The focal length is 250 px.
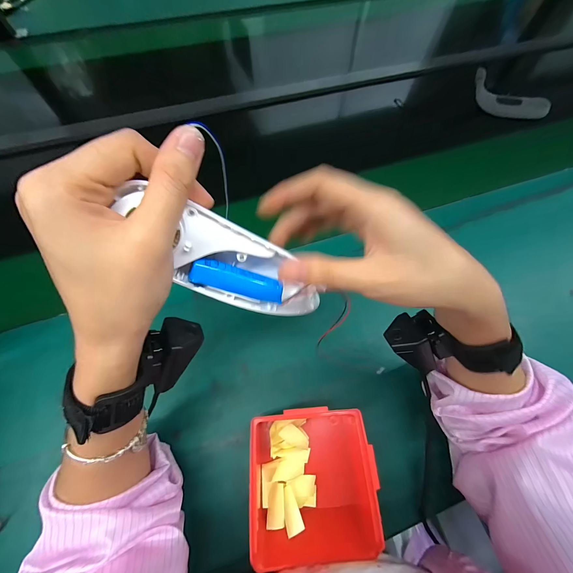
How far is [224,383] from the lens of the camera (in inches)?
13.69

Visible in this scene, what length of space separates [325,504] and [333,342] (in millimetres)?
186

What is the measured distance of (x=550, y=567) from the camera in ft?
0.563

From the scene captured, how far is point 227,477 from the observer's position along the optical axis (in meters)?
0.308

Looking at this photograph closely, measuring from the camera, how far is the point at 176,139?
0.408ft

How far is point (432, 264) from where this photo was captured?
0.479 feet

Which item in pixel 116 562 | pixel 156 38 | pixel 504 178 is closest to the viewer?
pixel 116 562

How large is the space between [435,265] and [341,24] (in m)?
1.666

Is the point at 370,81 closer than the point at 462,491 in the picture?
No

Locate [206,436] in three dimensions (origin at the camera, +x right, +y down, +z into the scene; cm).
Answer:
(-10.2, 19.0, 32.0)

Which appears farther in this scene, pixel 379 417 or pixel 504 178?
pixel 504 178

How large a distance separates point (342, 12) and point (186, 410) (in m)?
1.728

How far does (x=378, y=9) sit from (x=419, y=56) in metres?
0.418

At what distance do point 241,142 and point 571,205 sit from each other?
1181 mm

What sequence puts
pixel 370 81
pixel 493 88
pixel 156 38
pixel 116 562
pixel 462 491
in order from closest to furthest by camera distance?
pixel 116 562
pixel 462 491
pixel 370 81
pixel 156 38
pixel 493 88

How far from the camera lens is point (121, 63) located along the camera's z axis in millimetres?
1471

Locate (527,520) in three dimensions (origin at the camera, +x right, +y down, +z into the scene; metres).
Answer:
(0.182, 0.176, 0.191)

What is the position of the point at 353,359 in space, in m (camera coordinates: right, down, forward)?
(0.095, 0.103, 0.357)

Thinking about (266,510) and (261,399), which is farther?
(261,399)

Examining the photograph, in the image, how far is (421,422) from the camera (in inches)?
12.19

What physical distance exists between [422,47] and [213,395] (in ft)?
6.431

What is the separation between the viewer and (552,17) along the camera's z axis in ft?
3.565

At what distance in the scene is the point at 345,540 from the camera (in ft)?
0.850
